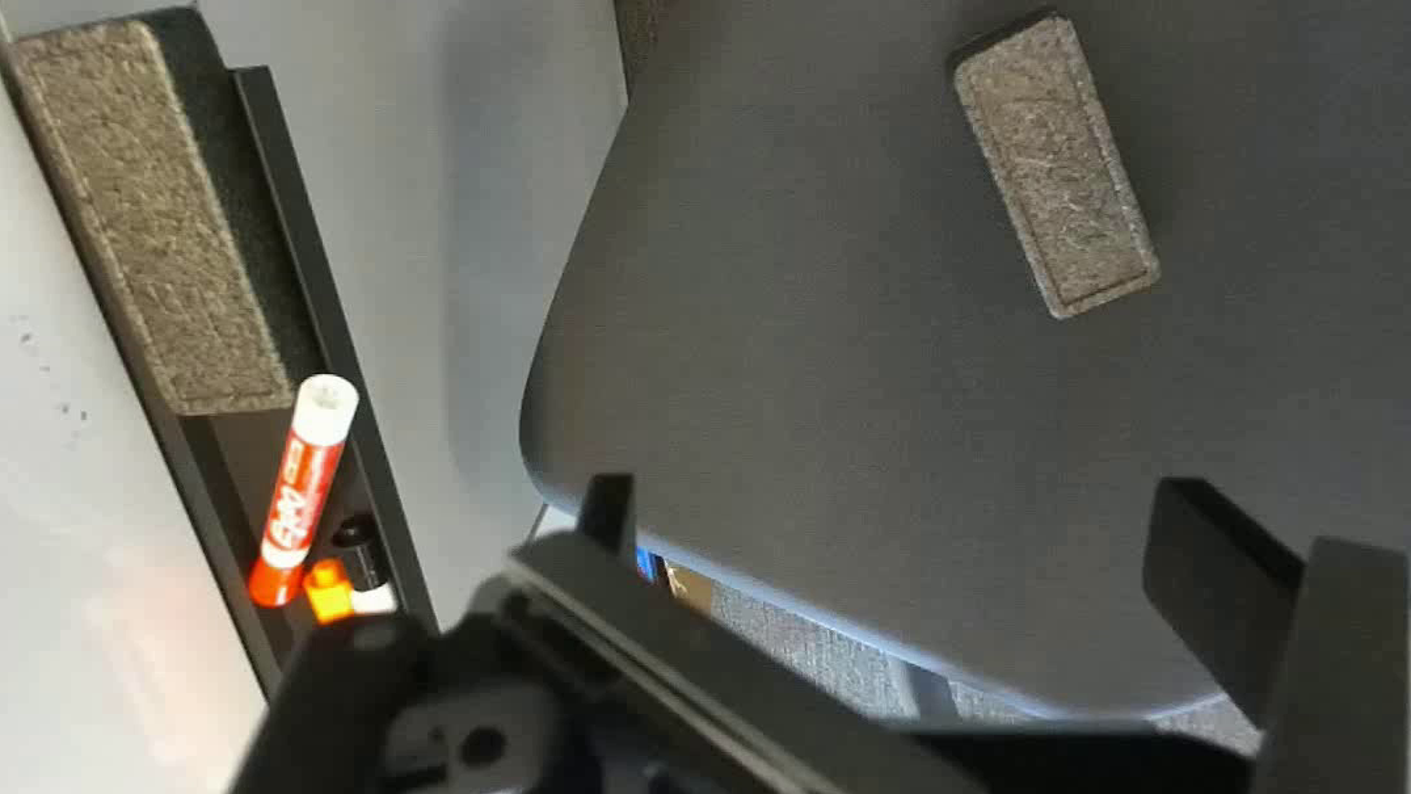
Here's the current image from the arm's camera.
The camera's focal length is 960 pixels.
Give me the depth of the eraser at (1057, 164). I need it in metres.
Looks like 0.433 m.
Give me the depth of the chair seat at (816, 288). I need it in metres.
Looks like 0.483 m.
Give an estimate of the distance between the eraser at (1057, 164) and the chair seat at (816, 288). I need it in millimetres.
Roughly 126 mm.
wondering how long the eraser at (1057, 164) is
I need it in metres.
Roughly 0.137 m at its longest.
